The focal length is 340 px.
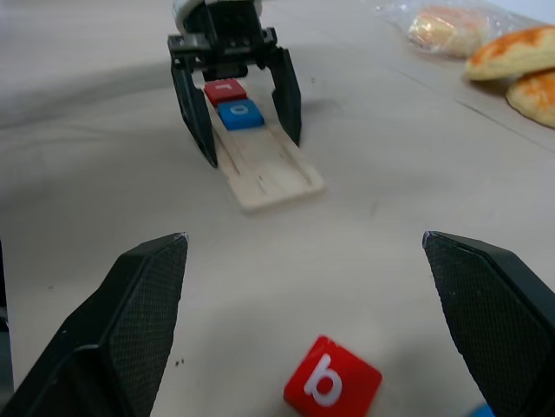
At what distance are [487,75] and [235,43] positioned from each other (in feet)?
0.907

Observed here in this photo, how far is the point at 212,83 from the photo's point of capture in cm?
30.7

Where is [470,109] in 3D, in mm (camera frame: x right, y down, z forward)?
(186, -93, 320)

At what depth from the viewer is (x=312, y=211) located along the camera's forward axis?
0.213 meters

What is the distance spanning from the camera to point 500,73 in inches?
13.49

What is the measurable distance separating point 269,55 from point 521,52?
259 mm

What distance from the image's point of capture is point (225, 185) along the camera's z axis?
0.741 feet

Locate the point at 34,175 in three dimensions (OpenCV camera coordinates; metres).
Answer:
(-0.162, -0.022, 0.229)

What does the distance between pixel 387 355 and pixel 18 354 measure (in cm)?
16.0

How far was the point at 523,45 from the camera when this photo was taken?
12.99 inches

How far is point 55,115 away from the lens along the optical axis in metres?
0.284

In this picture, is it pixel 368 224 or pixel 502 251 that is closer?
pixel 502 251

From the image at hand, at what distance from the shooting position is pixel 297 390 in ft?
0.452

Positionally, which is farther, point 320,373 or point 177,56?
point 177,56

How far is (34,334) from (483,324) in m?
0.175

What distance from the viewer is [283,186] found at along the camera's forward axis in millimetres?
227

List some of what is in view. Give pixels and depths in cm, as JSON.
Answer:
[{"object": "wooden tray", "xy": [269, 169], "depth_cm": 23.9}]

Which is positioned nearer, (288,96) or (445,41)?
(288,96)
